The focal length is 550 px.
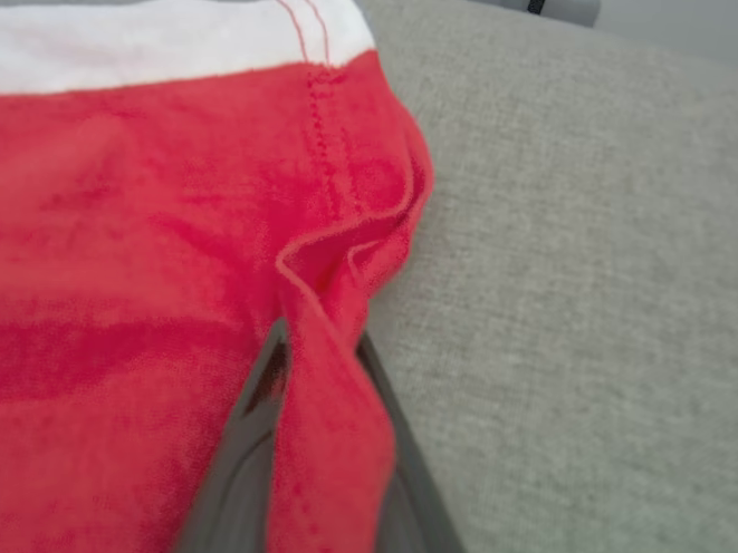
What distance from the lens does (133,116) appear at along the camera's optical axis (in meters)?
0.116

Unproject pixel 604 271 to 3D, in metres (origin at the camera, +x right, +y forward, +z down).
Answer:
(0.045, 0.109, -0.001)

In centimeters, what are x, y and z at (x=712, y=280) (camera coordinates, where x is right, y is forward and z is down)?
(6.7, 11.1, 0.1)

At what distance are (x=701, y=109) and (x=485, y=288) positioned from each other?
94mm

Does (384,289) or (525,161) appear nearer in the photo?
(384,289)

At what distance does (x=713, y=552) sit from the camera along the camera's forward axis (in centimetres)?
8.0

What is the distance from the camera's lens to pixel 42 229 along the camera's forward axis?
0.306 feet

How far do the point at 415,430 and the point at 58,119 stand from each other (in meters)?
0.099

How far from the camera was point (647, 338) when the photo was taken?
10.1cm

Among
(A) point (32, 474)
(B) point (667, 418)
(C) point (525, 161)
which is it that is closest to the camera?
(A) point (32, 474)

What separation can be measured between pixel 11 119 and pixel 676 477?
0.142 meters

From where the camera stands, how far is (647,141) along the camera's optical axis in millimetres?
137

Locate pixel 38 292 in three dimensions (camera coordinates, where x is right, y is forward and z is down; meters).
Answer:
(-0.054, 0.084, 0.002)

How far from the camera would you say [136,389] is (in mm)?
81

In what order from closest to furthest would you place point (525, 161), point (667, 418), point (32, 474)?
1. point (32, 474)
2. point (667, 418)
3. point (525, 161)

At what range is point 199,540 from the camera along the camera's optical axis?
61mm

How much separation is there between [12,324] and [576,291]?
98mm

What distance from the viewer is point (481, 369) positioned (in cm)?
9.3

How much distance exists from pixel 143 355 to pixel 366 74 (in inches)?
3.24

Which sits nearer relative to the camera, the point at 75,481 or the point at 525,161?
the point at 75,481

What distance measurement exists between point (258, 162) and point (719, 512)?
100 millimetres

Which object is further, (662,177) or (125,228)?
(662,177)

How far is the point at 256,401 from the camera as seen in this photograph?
7.9 cm
